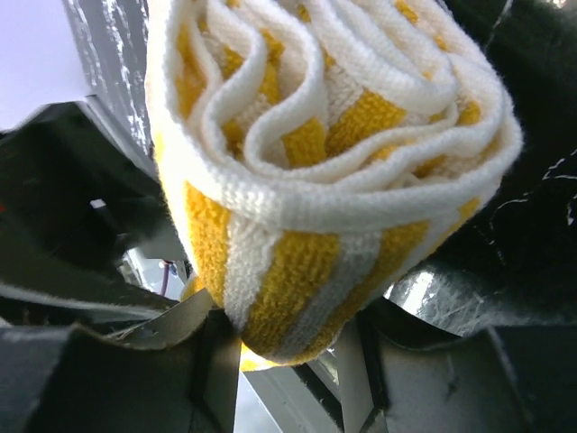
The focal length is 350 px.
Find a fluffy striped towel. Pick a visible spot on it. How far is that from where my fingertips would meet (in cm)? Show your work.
Where the fingertips would meet: pixel (287, 266), depth: about 14.9 cm
Fluffy striped towel: pixel (334, 134), depth: about 6.9 cm
Forward = object depth - fingertip depth = 6.9 - 14.9 = -8.0 cm
Right of the fingertips: about 1.0 cm
Down from the fingertips: about -3.6 cm
Distance = sqrt(forward^2 + right^2 + down^2) = sqrt((-8.0)^2 + 1.0^2 + (-3.6)^2) = 8.8 cm
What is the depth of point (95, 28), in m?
0.40
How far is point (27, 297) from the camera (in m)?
0.14
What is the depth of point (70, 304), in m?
0.14
